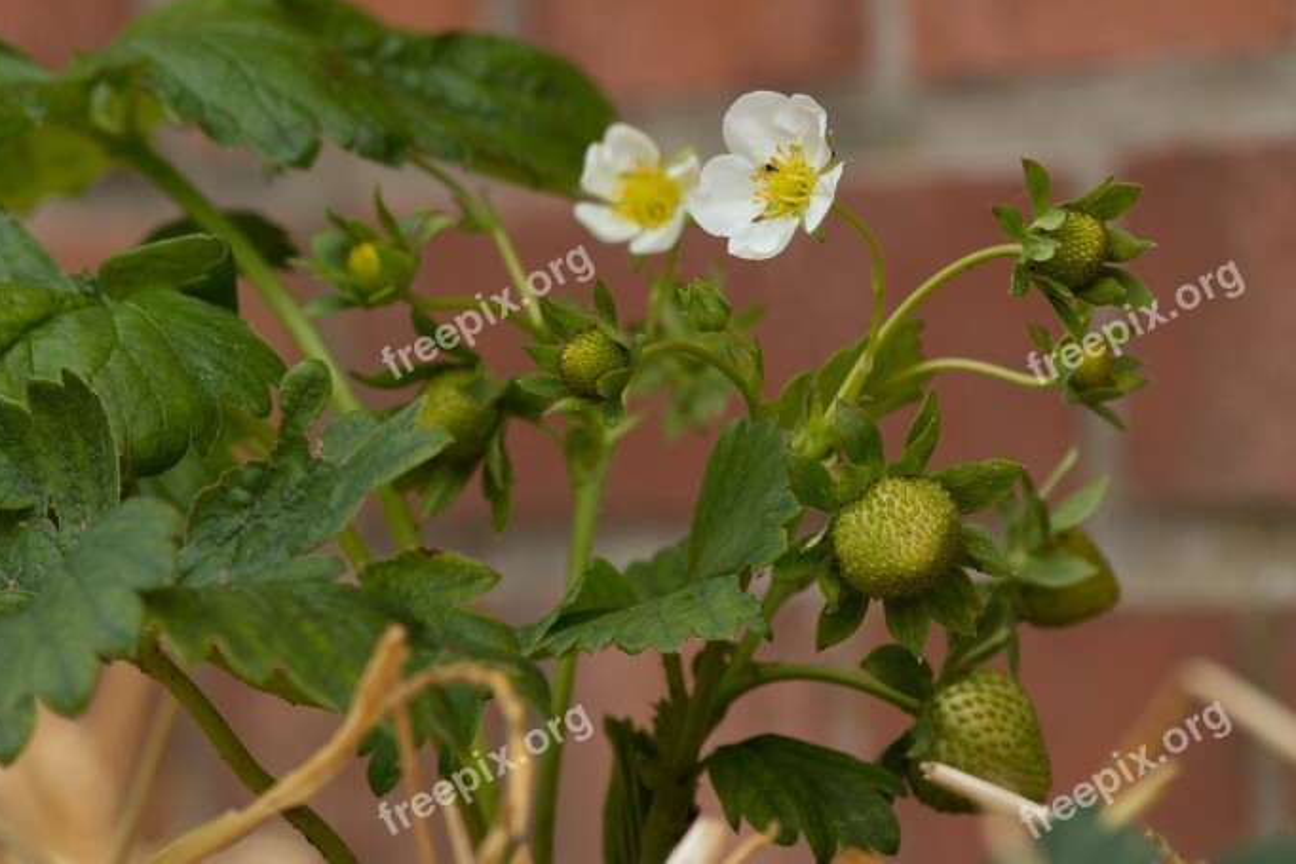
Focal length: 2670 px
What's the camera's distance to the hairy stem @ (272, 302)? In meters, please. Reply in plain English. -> 0.420 metres from the camera.
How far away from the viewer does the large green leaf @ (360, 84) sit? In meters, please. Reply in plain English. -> I'd say 0.431 metres.
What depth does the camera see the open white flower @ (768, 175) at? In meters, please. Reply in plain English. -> Estimated at 0.370 metres.
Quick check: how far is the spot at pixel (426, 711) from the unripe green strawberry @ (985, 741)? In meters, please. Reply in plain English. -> Approximately 0.080 metres.
